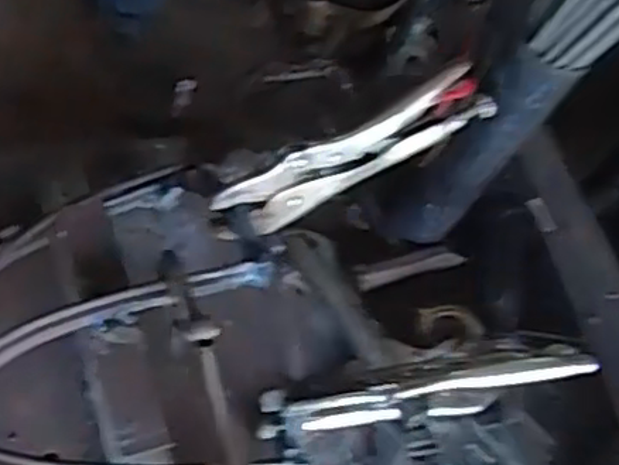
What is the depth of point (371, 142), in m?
0.499
